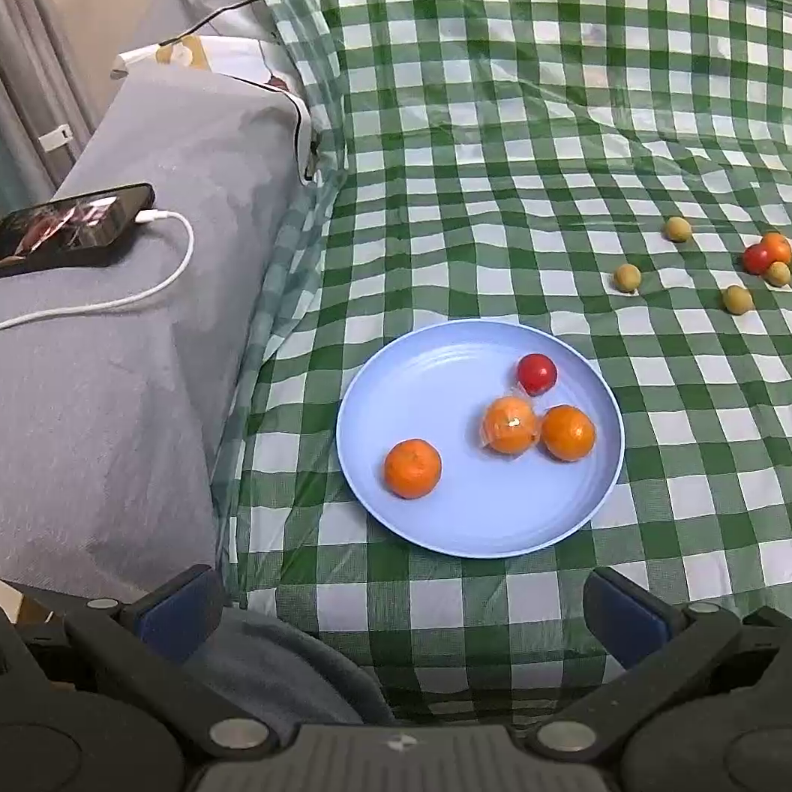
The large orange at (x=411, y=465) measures 3.7 centimeters across.
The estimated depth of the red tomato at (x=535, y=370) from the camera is 40.0 centimeters.
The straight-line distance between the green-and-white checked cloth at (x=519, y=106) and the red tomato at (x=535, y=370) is 40.9 centimeters.
